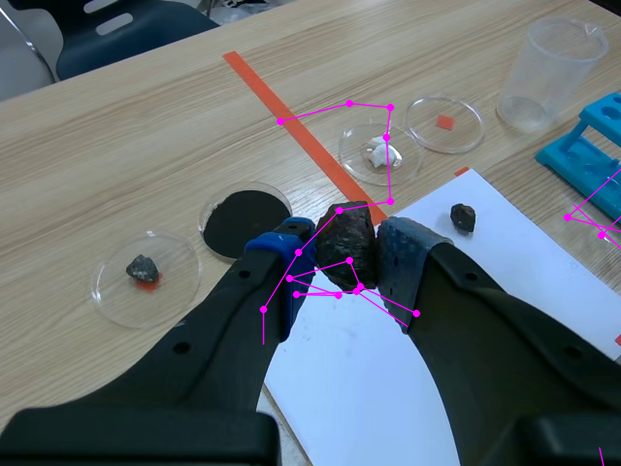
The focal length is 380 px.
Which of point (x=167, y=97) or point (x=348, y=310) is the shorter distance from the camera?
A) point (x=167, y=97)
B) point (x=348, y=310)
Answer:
B
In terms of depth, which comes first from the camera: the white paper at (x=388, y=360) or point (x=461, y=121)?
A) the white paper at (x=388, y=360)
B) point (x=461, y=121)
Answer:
A
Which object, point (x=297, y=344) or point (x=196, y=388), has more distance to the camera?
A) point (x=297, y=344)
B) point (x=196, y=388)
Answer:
A
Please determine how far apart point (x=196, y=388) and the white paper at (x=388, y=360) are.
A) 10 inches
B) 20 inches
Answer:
A
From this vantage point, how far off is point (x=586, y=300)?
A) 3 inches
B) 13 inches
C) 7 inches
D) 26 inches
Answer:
B
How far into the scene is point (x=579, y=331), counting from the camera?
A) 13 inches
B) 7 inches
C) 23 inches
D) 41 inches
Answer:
A
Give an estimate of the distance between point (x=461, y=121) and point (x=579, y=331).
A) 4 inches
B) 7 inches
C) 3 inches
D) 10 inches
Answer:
D
